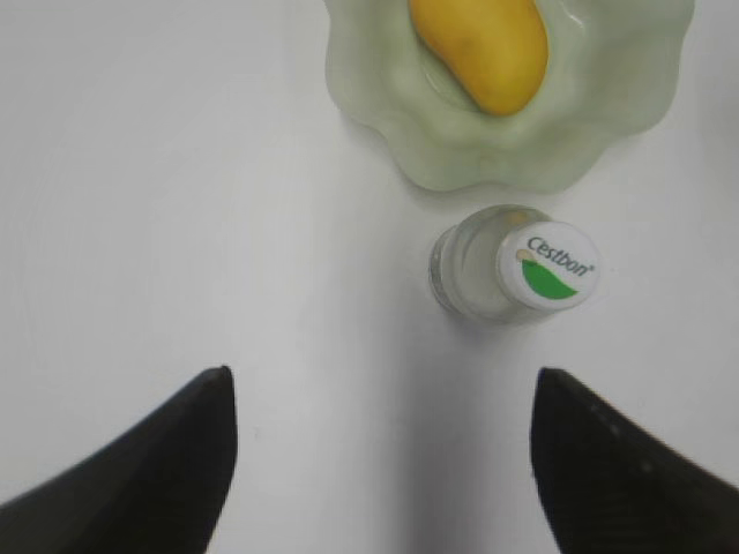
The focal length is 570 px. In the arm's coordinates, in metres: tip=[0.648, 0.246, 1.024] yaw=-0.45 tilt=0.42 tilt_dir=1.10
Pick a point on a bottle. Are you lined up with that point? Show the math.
Bottle: at (509, 266)
Going straight down, the gripper lands at: (369, 325)
Error right in the picture ~ 0.045 m
Error up in the picture ~ 0.033 m
Picture right, in the arm's axes = (cos(yaw), sin(yaw)) = (cos(-0.45), sin(-0.45)) = (0.900, -0.435)
Picture up, in the arm's axes = (-sin(yaw), cos(yaw)) = (0.435, 0.900)
Move = error right * picture right + error up * picture up = 0.045 * (0.900, -0.435) + 0.033 * (0.435, 0.900) = (0.055, 0.010) m
New position = tip + move = (0.648, 0.246) + (0.055, 0.010) = (0.703, 0.256) m
Length of the move = sqrt(0.055**2 + 0.010**2) = 0.056 m
Lined up (within 0.02 m)? 0.056 >= 0.02, so no
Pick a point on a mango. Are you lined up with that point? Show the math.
Mango: at (491, 43)
Going straight down, the gripper lands at: (369, 325)
Error right in the picture ~ 0.064 m
Error up in the picture ~ 0.160 m
Picture right, in the arm's axes = (cos(yaw), sin(yaw)) = (cos(-0.45), sin(-0.45)) = (0.900, -0.435)
Picture up, in the arm's axes = (-sin(yaw), cos(yaw)) = (0.435, 0.900)
Move = error right * picture right + error up * picture up = 0.064 * (0.900, -0.435) + 0.160 * (0.435, 0.900) = (0.127, 0.116) m
New position = tip + move = (0.648, 0.246) + (0.127, 0.116) = (0.775, 0.362) m
Length of the move = sqrt(0.127**2 + 0.116**2) = 0.172 m
Lined up (within 0.02 m)? 0.172 >= 0.02, so no
